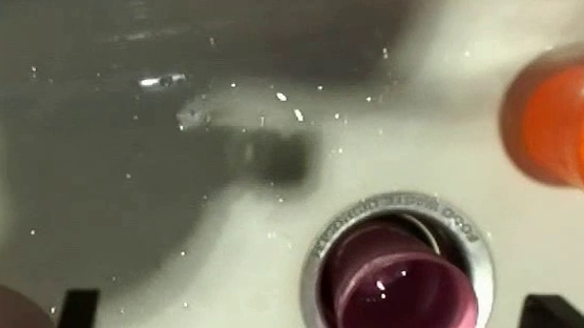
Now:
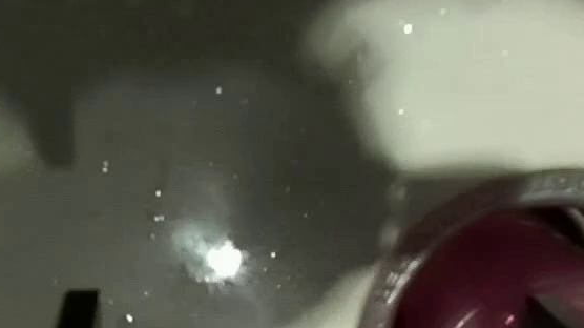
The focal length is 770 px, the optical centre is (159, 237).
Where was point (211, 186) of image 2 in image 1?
[233, 184]
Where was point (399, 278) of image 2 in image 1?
[325, 243]
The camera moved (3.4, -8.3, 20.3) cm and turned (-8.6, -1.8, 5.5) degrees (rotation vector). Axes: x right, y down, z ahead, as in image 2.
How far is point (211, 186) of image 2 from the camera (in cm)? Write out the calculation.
In image 1: (233, 184)
Lens distortion: small
Without the rotation = (233, 184) rotated by (8.6, 1.8, -5.5) degrees = (248, 57)
Shift in y = 57 − 186 = -129 px
Pixels from centre = 57 − 237 = -180 px
Depth = (focal length × move down − pixels from centre × move ahead) / shift = (770 × (-8.3) − (-180) × 20.3) / (-129) = (-6391 − (-3654)) / (-129) = -2737 / (-129) = 21.2 cm
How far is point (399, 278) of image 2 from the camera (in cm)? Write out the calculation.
In image 1: (325, 243)
Lens distortion: small
Without the rotation = (325, 243) rotated by (8.6, 1.8, -5.5) degrees = (347, 109)
Shift in y = 109 − 278 = -169 px
Pixels from centre = 109 − 237 = -128 px
Depth = (focal length × move down − pixels from centre × move ahead) / shift = (770 × (-8.3) − (-128) × 20.3) / (-169) = (-6391 − (-2598.4)) / (-169) = -3792.6 / (-169) = 22.4 cm
